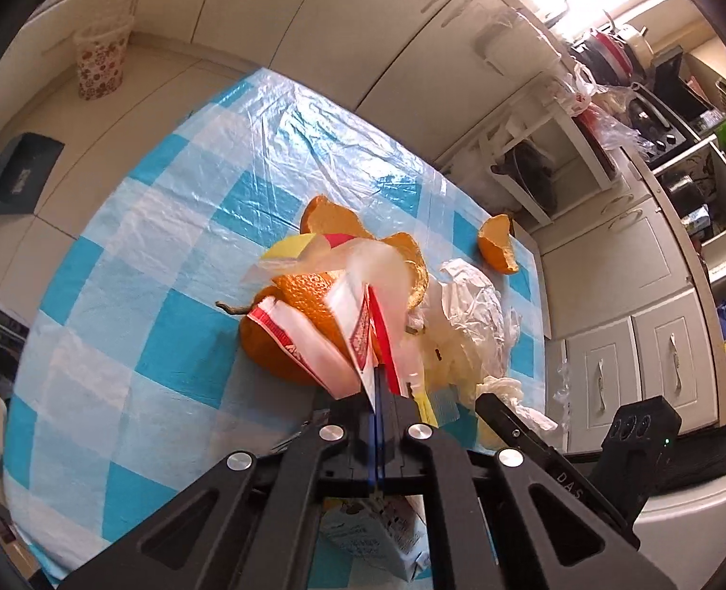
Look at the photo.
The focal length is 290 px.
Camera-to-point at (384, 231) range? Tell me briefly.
Close to 26.6 centimetres.
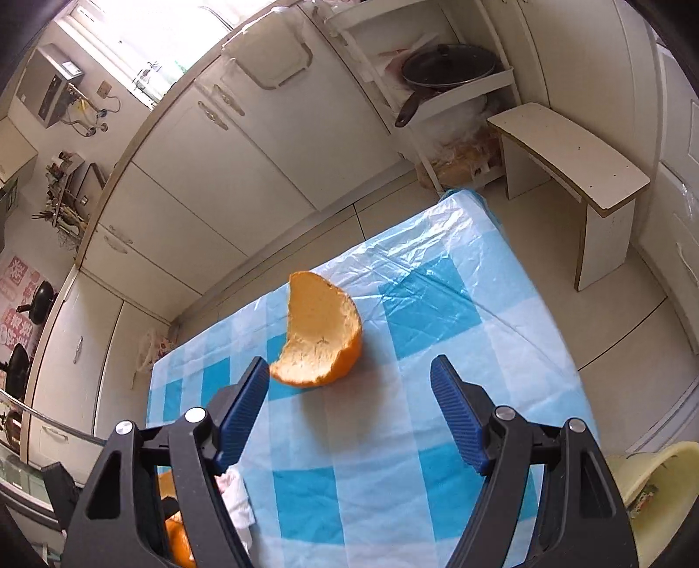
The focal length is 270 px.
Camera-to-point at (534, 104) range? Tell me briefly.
Close to 42.0 centimetres.
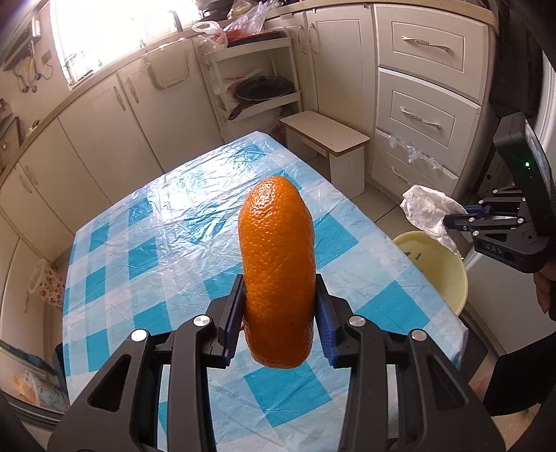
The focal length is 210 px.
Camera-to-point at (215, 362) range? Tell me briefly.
Close to 6.2 centimetres.
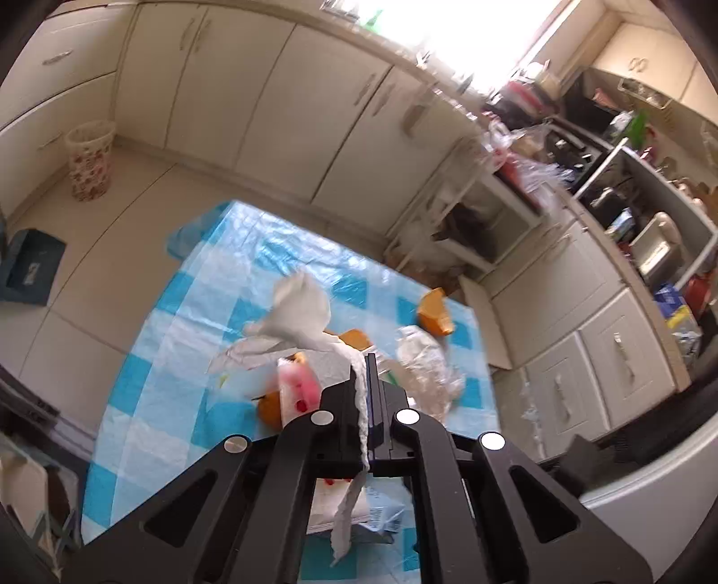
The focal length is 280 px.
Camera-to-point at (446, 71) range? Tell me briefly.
Close to 106.1 centimetres.
